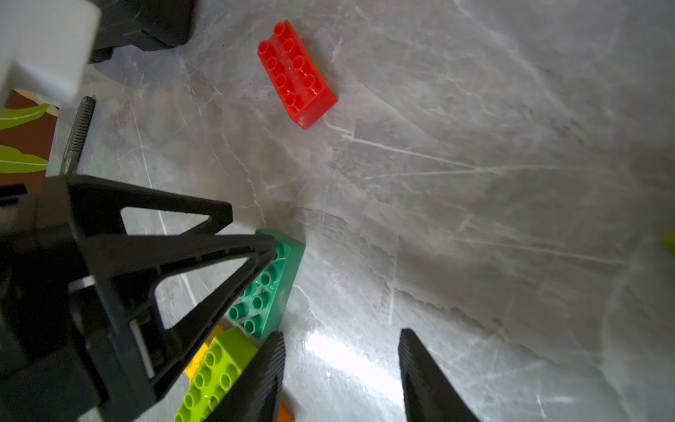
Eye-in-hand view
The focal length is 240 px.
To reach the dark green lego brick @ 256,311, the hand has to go left.
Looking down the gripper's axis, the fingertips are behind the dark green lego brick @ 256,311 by 2 inches.
